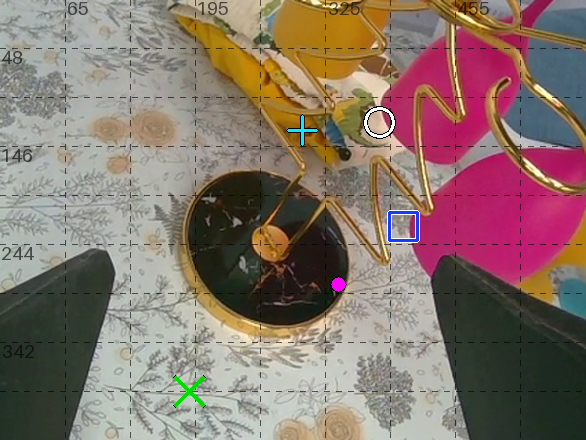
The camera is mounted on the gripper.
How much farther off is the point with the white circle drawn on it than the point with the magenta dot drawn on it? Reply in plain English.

7.5 cm behind.

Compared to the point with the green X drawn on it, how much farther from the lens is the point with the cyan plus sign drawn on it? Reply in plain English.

The point with the cyan plus sign drawn on it is farther by 15.6 cm.

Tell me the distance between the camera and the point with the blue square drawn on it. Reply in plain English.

Estimated at 57.0 cm.

